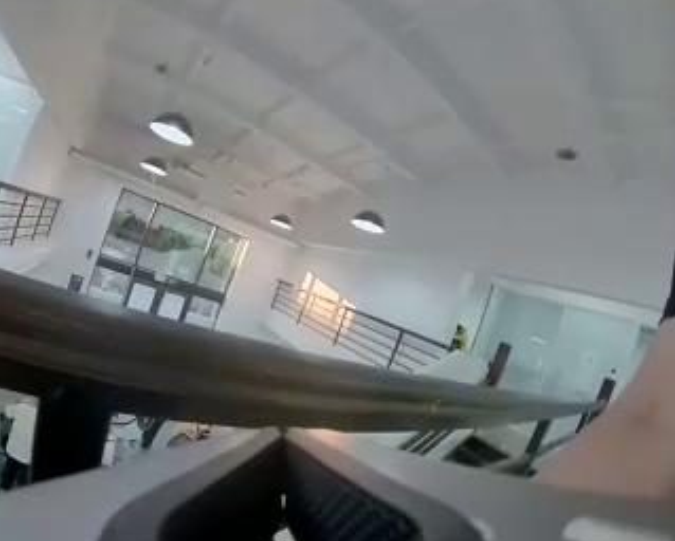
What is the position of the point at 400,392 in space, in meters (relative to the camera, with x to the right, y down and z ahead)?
(0.076, 0.141, 0.360)

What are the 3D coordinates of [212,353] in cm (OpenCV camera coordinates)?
(-9.3, 6.3, 22.2)

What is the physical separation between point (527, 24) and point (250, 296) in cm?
723.7

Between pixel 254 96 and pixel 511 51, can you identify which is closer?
pixel 511 51

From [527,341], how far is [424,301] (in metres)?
1.973

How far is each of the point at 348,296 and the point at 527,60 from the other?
4.861 m

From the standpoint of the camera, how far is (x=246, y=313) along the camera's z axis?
7.658 m

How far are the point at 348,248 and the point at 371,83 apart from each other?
3178 mm

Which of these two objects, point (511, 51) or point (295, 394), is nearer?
point (295, 394)

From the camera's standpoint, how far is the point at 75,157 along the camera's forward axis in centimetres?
513.0

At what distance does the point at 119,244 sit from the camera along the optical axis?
607.5cm

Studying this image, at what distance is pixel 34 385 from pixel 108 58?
559.9 centimetres

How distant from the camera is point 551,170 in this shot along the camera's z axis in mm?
3872

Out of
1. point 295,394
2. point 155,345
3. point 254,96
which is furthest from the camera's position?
point 254,96

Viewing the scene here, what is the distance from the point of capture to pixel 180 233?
6.831 meters

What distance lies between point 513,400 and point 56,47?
14.672 feet

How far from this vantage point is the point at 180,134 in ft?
9.420

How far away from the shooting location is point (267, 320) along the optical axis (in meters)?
7.901

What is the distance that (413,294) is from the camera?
542.0 cm

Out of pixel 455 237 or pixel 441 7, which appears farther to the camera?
pixel 455 237

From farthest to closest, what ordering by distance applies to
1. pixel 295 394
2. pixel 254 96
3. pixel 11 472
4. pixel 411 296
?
1. pixel 411 296
2. pixel 254 96
3. pixel 11 472
4. pixel 295 394

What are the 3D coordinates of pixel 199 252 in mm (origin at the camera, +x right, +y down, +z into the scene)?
(-3258, -451, 7140)

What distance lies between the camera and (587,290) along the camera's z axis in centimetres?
334.0
